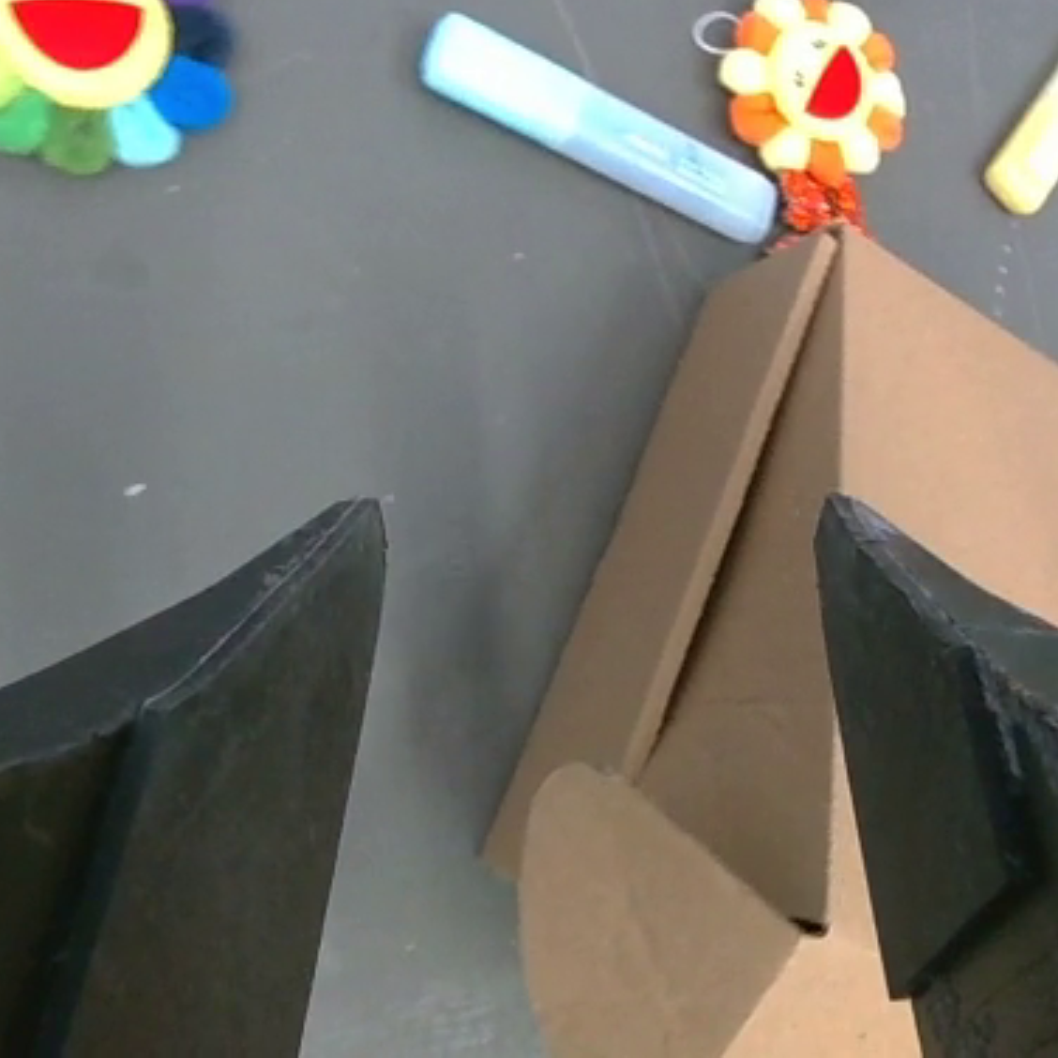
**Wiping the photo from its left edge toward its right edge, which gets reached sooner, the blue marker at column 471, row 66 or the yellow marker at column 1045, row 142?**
The blue marker

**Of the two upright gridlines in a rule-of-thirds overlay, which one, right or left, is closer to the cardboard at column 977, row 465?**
Right

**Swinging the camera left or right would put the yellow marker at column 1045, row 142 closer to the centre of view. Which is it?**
Right

